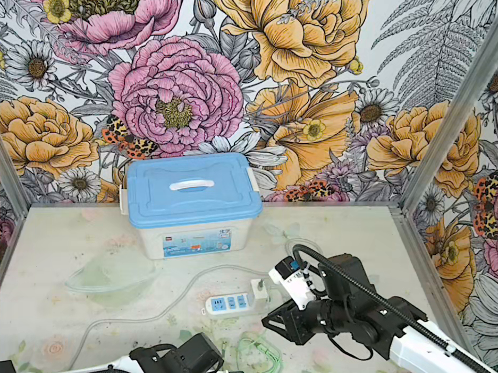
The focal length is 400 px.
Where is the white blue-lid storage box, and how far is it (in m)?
(180, 205), 0.999 m
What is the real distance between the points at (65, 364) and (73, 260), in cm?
30.1
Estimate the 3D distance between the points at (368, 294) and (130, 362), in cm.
34.6
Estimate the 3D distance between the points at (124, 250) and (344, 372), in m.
0.64
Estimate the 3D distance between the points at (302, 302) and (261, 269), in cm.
37.5
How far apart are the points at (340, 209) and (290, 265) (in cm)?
62.8
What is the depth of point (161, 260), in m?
1.10
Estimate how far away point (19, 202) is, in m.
1.24
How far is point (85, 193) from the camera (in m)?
1.26
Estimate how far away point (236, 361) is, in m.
0.92
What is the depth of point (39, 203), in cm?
127.9
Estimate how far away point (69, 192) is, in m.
1.25
